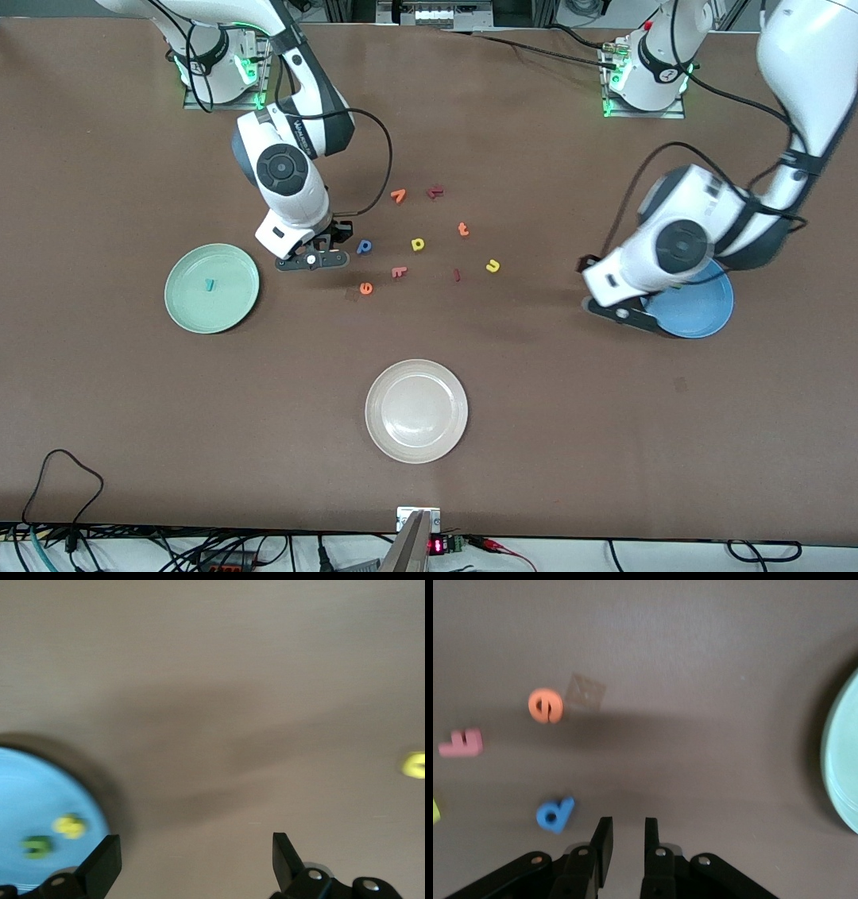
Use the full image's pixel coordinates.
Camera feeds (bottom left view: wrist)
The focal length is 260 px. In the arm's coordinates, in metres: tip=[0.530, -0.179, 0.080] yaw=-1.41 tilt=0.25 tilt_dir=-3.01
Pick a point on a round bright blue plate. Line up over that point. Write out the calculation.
Round bright blue plate: at (26, 786)
Going straight down, the gripper lands at: (204, 775)
Gap right in the picture ≈ -0.172 m
Gap up in the picture ≈ -0.007 m
Picture right, in the arm's axes = (cos(yaw), sin(yaw)) = (cos(-1.41), sin(-1.41)) = (0.160, -0.987)
Picture up, in the arm's axes = (-sin(yaw), cos(yaw)) = (0.987, 0.160)
Move = gap right · picture right + gap up · picture up = -0.172 · (0.160, -0.987) + (-0.007) · (0.987, 0.160) = (-0.034, 0.169) m
Goal = tip + move = (0.530, -0.179) + (-0.034, 0.169) = (0.496, -0.010) m
Length of the move = √((-0.034)² + 0.169²) = 0.172 m
Already lined up (within 0.02 m)? 0.172 ≥ 0.02, so no
